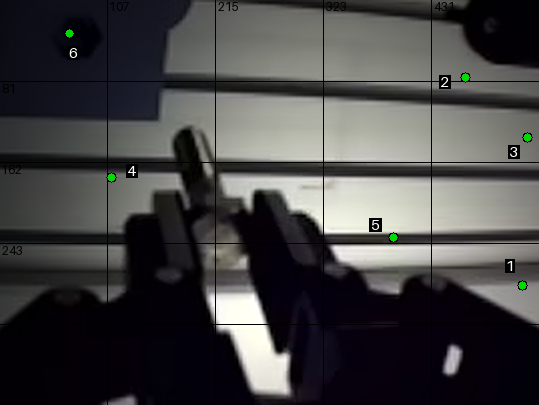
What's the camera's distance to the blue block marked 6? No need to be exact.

30 cm or so.

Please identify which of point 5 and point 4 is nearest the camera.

That's point 4.

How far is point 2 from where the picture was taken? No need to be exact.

Estimated at 44 cm.

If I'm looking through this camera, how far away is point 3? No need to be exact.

It's 48 cm away.

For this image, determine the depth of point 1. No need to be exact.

Point 1 sits about 54 cm away.

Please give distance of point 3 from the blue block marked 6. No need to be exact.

approx 31 cm

